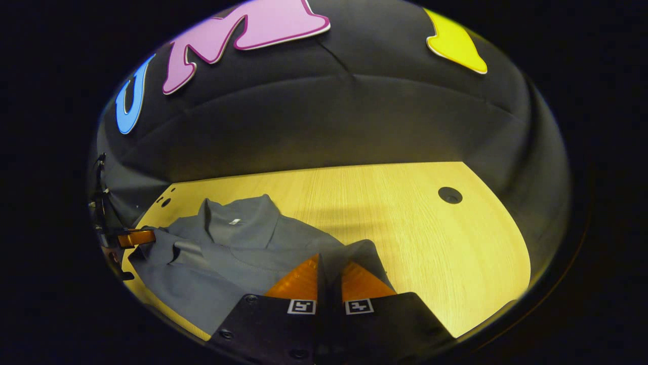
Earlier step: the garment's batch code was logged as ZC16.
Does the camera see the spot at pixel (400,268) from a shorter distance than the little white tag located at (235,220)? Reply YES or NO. YES.
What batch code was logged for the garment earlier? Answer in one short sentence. The garment's batch code was logged as ZC16.
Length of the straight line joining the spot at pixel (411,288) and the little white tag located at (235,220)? Around 0.318 meters.
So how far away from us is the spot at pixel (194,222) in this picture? Around 0.273 meters.
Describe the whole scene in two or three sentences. A dark grey collared garment lies on a light wood-coloured table, with a gripper with orange fingertips in the foreground. Behind the table is a dark fabric backdrop with large blue, pink and yellow letters on it. The view is a rounded wide-angle image with black edges.
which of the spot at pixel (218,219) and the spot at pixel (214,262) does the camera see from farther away The spot at pixel (218,219).
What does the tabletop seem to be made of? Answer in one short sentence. It seems to be made of wood or a wood-look laminate.
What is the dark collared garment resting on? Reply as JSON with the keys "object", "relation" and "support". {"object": "dark collared garment", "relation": "on", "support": "table"}
